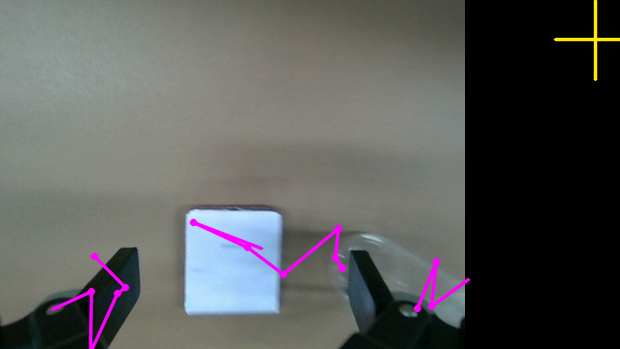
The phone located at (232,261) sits 0.134 m from the gripper's fingertips.
